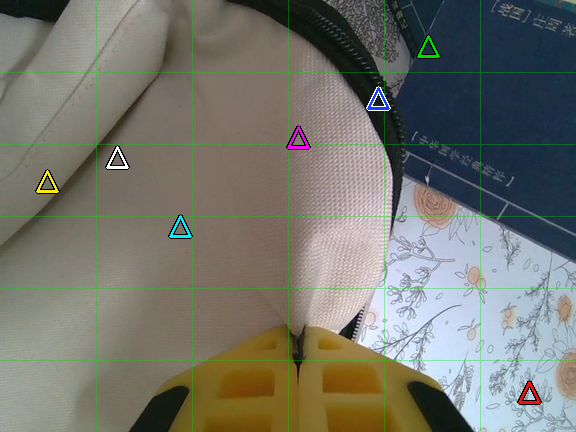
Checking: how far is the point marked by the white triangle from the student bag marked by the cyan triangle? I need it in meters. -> 0.050
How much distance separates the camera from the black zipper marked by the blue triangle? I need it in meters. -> 0.088
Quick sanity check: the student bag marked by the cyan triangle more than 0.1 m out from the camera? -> yes
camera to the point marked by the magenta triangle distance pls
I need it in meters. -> 0.093
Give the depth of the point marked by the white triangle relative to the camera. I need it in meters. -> 0.163
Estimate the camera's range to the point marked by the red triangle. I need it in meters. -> 0.272
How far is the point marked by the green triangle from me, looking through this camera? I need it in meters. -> 0.159
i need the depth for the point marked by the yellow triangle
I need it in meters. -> 0.149
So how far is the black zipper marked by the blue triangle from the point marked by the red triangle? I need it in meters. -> 0.299
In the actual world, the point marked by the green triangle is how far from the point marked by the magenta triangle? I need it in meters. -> 0.106
